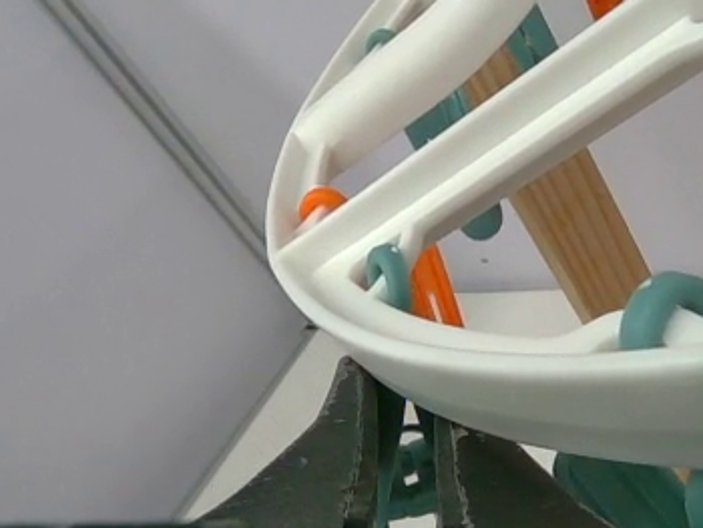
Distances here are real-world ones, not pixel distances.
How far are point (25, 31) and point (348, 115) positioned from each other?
82.4 cm

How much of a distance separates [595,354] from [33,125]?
0.929 meters

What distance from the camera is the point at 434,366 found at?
0.321 ft

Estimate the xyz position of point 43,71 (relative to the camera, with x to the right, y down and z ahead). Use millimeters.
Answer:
(-344, -217, 922)

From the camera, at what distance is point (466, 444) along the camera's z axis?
0.099 metres

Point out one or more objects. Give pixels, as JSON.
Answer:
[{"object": "teal peg", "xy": [402, 482]}]

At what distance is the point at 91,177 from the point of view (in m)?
0.957

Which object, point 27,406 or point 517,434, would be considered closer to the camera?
point 517,434

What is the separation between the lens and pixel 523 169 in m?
0.124

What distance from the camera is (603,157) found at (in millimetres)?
676

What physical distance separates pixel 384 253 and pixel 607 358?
0.184 ft

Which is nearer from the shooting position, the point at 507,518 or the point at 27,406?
the point at 507,518

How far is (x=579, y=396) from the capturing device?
8.3 cm

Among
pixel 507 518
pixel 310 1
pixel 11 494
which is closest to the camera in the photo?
pixel 507 518

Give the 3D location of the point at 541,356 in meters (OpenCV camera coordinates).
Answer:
(0.021, 0.010, 0.087)

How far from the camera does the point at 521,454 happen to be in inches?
3.68

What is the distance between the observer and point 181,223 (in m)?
1.032

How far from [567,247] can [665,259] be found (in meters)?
0.365
